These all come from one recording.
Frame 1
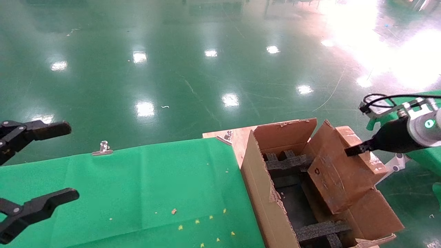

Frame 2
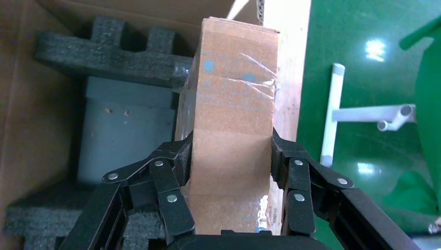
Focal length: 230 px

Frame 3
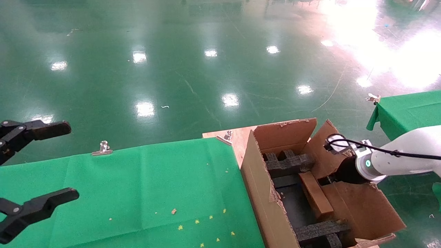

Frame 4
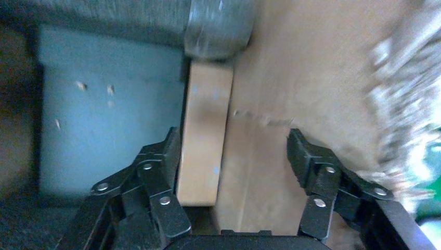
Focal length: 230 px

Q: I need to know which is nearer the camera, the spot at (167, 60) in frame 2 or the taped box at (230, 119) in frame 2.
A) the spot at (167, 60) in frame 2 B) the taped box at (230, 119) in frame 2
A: B
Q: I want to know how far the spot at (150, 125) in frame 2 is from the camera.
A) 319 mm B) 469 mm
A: B
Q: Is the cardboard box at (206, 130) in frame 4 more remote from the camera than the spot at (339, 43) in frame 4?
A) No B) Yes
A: B
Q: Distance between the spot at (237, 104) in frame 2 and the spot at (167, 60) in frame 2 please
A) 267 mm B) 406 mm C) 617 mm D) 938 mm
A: A
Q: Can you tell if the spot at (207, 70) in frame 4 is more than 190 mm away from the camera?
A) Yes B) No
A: A
